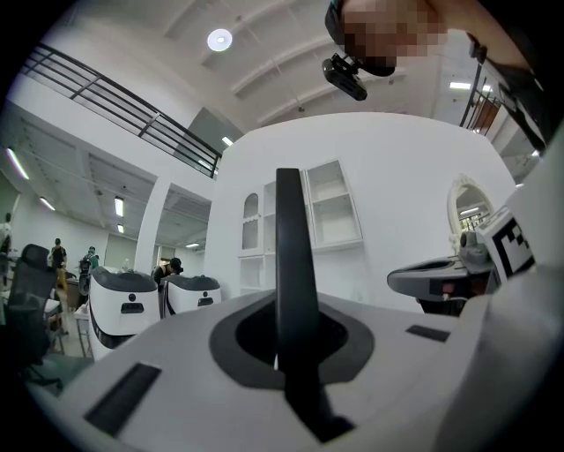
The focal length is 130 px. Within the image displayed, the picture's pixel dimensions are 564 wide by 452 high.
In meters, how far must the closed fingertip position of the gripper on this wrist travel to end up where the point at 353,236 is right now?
0.955

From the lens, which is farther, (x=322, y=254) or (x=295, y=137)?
(x=295, y=137)

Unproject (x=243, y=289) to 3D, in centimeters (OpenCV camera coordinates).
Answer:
(-34.3, 52.3, 101.4)

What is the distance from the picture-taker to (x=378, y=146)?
0.981 m

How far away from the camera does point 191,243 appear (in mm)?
4732

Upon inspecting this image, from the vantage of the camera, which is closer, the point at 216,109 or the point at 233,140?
the point at 216,109

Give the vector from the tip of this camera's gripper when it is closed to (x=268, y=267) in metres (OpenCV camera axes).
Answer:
(-0.137, 0.268, 0.876)

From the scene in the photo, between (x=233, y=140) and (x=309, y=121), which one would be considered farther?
(x=233, y=140)

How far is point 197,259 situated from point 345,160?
578.3 cm

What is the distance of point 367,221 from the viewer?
901 millimetres

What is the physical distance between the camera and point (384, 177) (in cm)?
90.0

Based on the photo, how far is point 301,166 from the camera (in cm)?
135.1

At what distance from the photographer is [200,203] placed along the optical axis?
226.2cm

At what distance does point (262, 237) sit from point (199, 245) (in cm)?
492.4

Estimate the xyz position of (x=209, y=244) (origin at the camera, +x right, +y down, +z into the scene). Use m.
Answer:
(-1.153, 0.289, 1.852)

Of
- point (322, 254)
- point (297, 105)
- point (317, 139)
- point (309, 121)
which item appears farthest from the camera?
point (297, 105)

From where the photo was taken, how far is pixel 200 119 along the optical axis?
254.2 cm

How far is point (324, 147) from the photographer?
1.271 metres

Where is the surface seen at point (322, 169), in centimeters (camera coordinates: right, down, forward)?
(29.1, -44.3, 98.7)

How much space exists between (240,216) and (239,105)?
4158 mm

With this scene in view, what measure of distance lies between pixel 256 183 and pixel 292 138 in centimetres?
77.2

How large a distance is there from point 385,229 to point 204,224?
13.166 ft

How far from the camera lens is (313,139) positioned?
1387 millimetres

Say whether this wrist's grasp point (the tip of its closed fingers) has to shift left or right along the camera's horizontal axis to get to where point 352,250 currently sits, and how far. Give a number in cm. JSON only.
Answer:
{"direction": "right", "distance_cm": 48.7}

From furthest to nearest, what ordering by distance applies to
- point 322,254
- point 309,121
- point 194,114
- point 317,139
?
point 194,114, point 309,121, point 317,139, point 322,254

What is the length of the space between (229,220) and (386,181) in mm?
1793

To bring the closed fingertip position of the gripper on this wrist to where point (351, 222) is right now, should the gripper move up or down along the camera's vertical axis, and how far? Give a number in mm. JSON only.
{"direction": "up", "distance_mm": 77}
